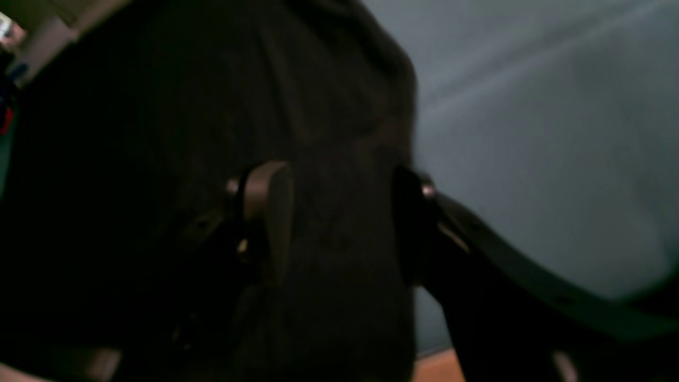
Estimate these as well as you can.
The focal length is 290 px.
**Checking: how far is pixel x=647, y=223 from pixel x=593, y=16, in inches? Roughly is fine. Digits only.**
6

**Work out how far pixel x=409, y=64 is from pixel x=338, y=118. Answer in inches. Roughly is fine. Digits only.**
3

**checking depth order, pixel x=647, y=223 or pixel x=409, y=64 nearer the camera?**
pixel x=647, y=223

